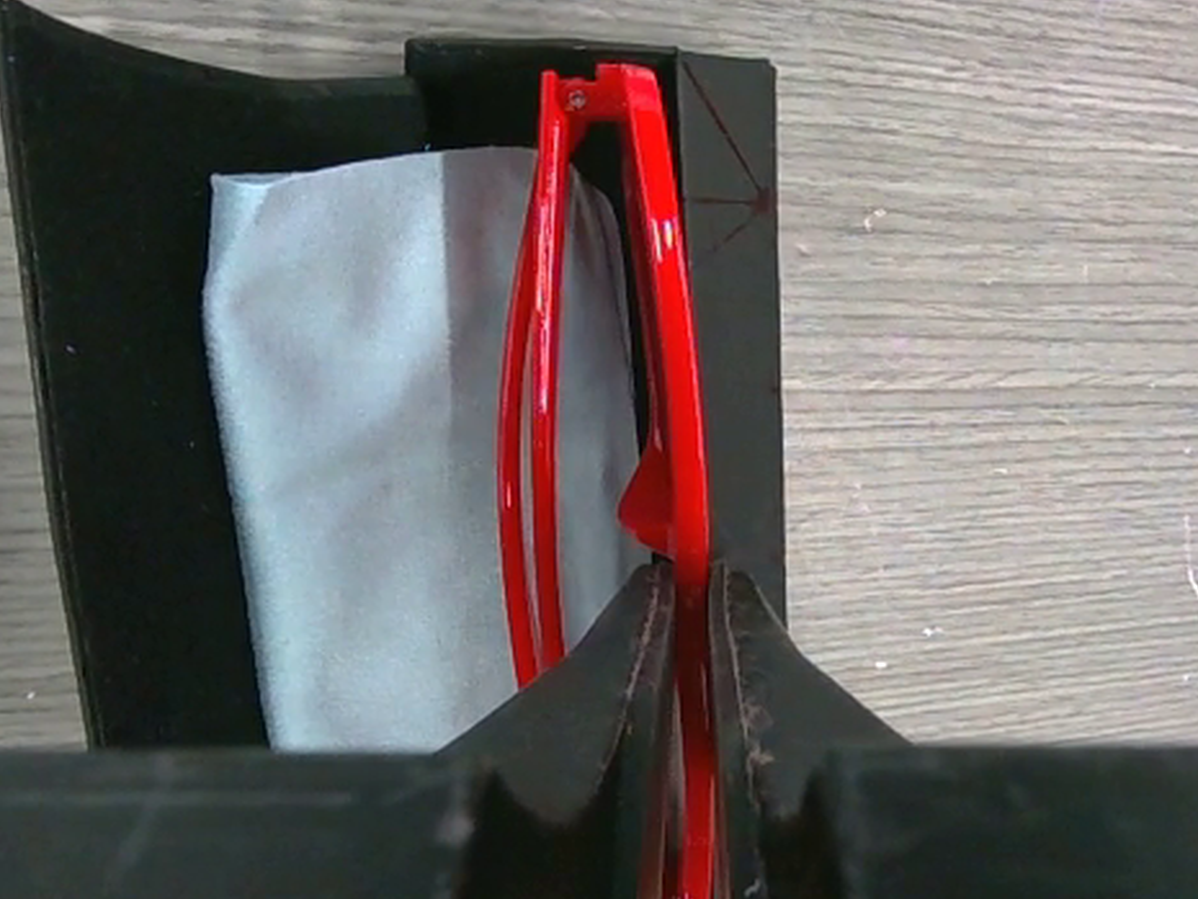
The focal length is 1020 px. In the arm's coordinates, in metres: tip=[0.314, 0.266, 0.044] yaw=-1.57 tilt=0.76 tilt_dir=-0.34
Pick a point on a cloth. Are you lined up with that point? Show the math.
Cloth: pixel (361, 279)
Where the gripper would land if lowered vertically: (639, 545)
Gap right in the picture ≈ -0.044 m
Gap up in the picture ≈ 0.045 m
Picture right, in the arm's axes = (cos(yaw), sin(yaw)) = (cos(-1.57), sin(-1.57)) = (0.001, -1.000)
Picture up, in the arm's axes = (-sin(yaw), cos(yaw)) = (1.000, 0.001)
Move = gap right × picture right + gap up × picture up = -0.044 × (0.001, -1.000) + 0.045 × (1.000, 0.001) = (0.045, 0.044) m
New position = tip + move = (0.314, 0.266) + (0.045, 0.044) = (0.359, 0.310) m
Distance to move = √(0.045² + 0.044²) = 0.063 m
Lined up (within 0.02 m)? 0.063 ≥ 0.02, so no
